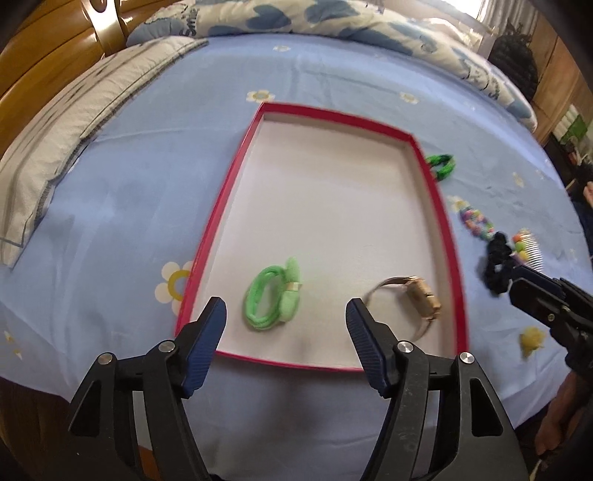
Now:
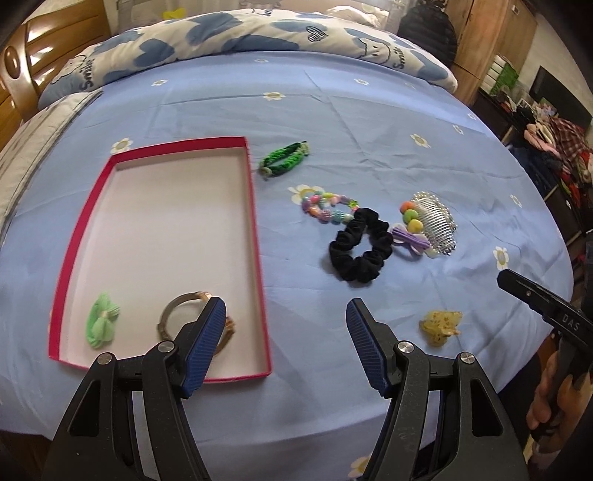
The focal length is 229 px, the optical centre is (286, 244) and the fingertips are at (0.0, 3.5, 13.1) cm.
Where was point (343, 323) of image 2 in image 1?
[486, 324]
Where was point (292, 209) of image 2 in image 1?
[453, 216]
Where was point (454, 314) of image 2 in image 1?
[543, 333]
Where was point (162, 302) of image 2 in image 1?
[360, 282]
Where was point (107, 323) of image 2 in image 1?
[298, 300]
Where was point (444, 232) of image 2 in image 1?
[538, 268]
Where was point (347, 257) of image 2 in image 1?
[493, 270]
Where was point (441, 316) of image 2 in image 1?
[535, 332]
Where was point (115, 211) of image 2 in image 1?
[272, 165]
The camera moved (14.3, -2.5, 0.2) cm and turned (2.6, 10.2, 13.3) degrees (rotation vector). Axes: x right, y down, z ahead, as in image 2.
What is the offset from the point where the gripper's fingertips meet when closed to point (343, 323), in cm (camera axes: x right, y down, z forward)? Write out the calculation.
In image 1: (486, 324)
Lens distortion: too large to triangulate
Depth by eye ≈ 18.8 cm
Right of the camera ≈ 5.0 cm
Down from the camera ≈ 6.9 cm
From the fingertips = (right, down, depth) − fingertips = (5.0, 6.9, 18.8) − (0.0, 3.5, 13.1) = (5.0, 3.4, 5.7) cm
Between the fingers? no
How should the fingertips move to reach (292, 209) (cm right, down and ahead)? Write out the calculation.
In image 1: (453, 216)
Lens distortion: too large to triangulate
Depth by eye ≈ 25.4 cm
Right of the camera = (x − centre x) × depth ÷ focal length = (292 − 286) × 25.4 ÷ 229 = 0.7 cm
Down from the camera = (y − centre y) × depth ÷ focal length = (209 − 244) × 25.4 ÷ 229 = -3.9 cm
From the fingertips = (right, down, depth) − fingertips = (0.7, -3.9, 25.4) − (0.0, 3.5, 13.1) = (0.7, -7.4, 12.3) cm
Between the fingers? no
